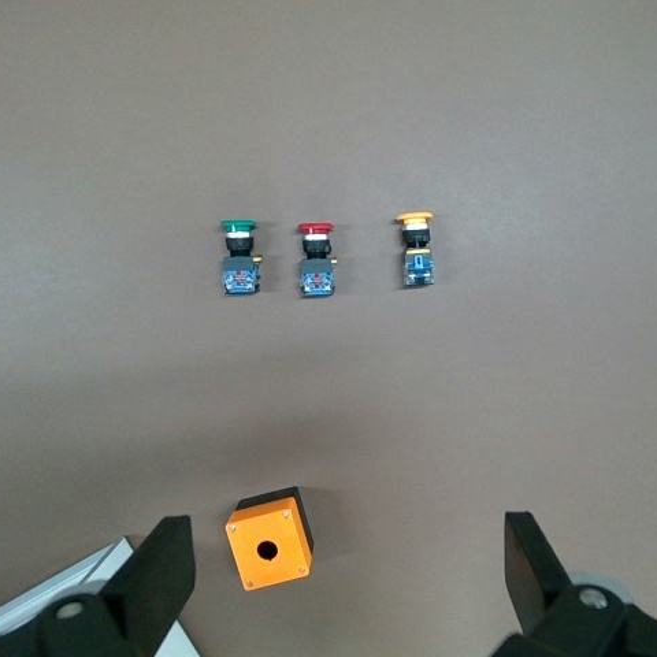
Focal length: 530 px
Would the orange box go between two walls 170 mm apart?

Yes.

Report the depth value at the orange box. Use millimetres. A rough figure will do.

560 mm.

